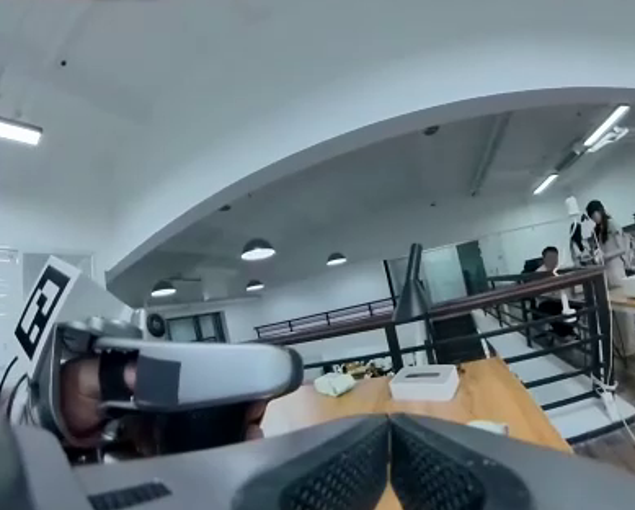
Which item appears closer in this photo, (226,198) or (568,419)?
(568,419)

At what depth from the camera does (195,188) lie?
2.13 m

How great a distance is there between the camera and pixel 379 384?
0.88 meters

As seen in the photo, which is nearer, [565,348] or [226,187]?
[565,348]

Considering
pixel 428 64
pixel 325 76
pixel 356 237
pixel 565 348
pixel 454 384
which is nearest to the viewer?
pixel 454 384

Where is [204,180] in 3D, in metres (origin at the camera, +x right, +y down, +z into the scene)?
(-0.950, -0.621, 2.080)

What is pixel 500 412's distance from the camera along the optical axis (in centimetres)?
41.2

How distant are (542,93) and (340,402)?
80.24 inches

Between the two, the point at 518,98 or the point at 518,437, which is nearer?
the point at 518,437

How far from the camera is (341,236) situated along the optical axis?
7.37 meters

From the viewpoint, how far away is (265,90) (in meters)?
1.94

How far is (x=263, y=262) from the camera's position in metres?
7.63

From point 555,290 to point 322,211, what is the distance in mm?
5436

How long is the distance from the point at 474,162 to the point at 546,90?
4.09m

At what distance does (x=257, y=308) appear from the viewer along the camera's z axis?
7.88 metres

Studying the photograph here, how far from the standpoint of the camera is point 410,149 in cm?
408.3

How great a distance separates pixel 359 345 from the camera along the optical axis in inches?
267.76

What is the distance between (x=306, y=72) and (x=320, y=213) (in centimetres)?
435.4

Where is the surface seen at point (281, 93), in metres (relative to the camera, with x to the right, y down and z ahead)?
(-0.329, -1.246, 1.844)

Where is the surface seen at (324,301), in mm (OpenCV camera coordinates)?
(173, 1415, 7520)

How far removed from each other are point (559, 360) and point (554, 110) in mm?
3771

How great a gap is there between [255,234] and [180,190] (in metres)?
4.15

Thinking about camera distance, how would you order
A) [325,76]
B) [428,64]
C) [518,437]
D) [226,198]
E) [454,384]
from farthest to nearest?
[226,198] > [325,76] > [428,64] > [454,384] > [518,437]
